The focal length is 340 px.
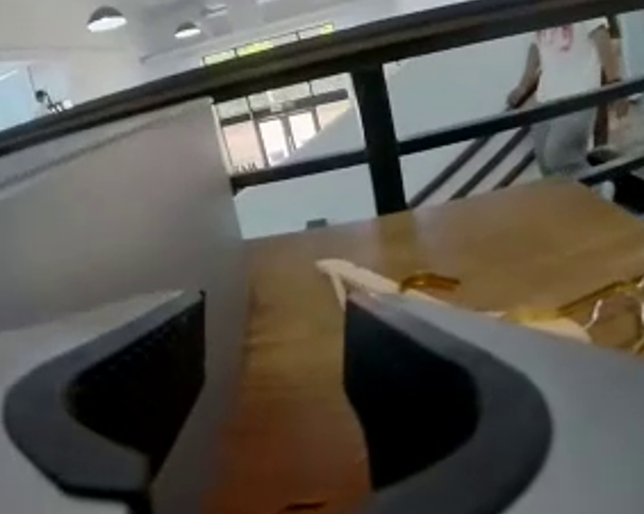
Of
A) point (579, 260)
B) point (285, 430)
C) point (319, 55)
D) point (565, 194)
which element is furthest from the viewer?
point (319, 55)

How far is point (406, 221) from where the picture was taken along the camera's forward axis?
50.2cm

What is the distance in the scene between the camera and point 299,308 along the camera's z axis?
1.294 ft

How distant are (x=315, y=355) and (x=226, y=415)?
0.301 ft

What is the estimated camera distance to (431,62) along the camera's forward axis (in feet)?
6.087

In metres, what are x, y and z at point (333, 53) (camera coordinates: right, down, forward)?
(0.028, -0.339, 0.515)

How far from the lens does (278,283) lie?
44.4 centimetres

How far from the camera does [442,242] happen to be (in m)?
0.437

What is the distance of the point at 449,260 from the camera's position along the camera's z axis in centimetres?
40.2

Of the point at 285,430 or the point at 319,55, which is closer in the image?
the point at 285,430

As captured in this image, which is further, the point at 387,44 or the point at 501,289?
the point at 387,44

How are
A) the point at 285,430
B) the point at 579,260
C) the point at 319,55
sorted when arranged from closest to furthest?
the point at 285,430 → the point at 579,260 → the point at 319,55

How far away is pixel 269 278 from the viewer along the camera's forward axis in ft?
1.488

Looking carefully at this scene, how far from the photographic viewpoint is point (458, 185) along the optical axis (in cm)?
223.0

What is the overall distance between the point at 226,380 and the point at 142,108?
543 mm

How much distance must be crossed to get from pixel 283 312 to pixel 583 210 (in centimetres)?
38.6

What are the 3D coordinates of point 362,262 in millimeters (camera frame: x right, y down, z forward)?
(50, 8, 442)

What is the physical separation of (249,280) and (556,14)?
0.709m

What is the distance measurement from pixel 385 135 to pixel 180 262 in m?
0.476

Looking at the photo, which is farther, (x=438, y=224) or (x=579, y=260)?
(x=438, y=224)

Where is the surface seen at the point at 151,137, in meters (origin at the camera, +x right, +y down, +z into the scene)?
(-0.116, -0.075, 0.205)

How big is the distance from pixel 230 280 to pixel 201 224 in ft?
0.279

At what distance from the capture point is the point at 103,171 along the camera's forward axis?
0.153m
